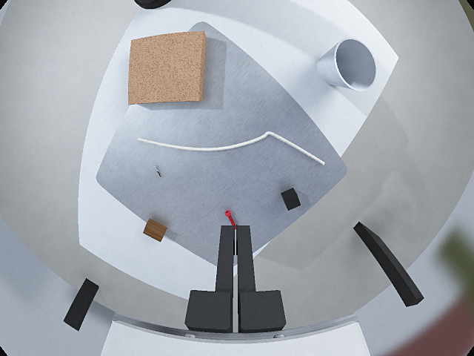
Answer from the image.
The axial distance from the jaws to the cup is 207mm.
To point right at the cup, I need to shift 208mm to the right and 173mm up.
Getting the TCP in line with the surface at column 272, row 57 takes 64mm to the right and 167mm up.
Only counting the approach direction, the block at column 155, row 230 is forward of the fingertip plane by 193mm.
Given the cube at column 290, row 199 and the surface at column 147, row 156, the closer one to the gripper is the cube at column 290, row 199.
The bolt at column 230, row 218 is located 260mm from the end effector's fingertips.
